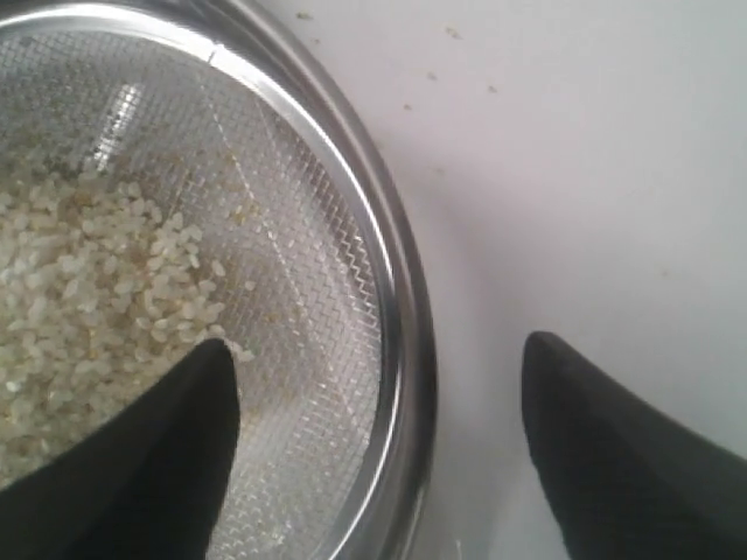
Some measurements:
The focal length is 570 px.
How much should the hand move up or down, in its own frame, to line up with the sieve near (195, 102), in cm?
up 5.3 centimeters

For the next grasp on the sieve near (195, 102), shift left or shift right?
left

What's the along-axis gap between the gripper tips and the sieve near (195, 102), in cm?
7.8 centimeters

